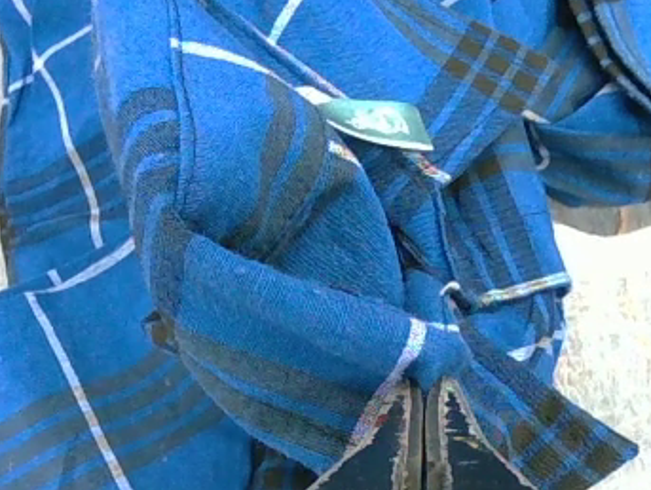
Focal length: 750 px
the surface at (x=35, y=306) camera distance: 25.8 cm
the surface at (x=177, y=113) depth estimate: 16.0 cm
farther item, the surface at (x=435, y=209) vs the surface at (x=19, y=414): the surface at (x=19, y=414)
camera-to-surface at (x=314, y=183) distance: 16.9 cm
